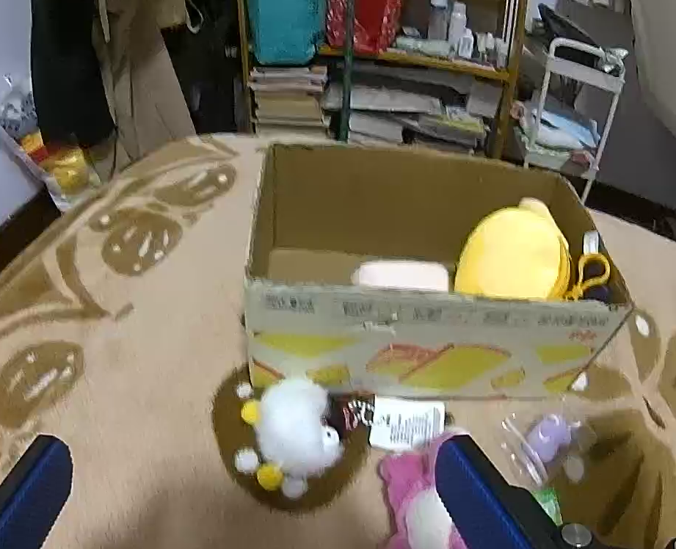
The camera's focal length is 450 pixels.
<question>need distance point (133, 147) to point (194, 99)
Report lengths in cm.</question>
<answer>20.9 centimeters</answer>
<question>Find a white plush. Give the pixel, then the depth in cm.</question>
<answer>(298, 428), 24.8 centimeters</answer>
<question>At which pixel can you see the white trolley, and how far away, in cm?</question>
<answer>(577, 90), 105.7 centimeters</answer>
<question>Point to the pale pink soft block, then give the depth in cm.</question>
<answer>(401, 275), 31.6 centimeters</answer>
